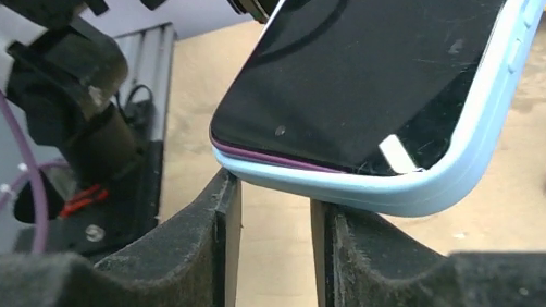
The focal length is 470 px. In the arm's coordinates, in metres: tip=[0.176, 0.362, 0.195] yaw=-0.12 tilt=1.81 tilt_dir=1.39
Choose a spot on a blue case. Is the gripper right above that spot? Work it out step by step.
Blue case: at (416, 194)
Where the gripper would land: (276, 171)
Error right in the picture ≈ 0.034 m
Error up in the picture ≈ -0.049 m
Picture right, in the arm's axes = (cos(yaw), sin(yaw)) = (cos(-0.12), sin(-0.12)) = (0.993, -0.120)
Picture up, in the arm's axes = (-sin(yaw), cos(yaw)) = (0.120, 0.993)
Move = error right * picture right + error up * picture up = 0.034 * (0.993, -0.120) + (-0.049) * (0.120, 0.993) = (0.028, -0.053) m
Target = tip + move = (0.176, 0.362) + (0.028, -0.053) = (0.204, 0.309) m
Distance to move = sqrt(0.028^2 + (-0.053)^2) = 0.060 m
Lined up (within 0.02 m)? 0.060 >= 0.02, so no
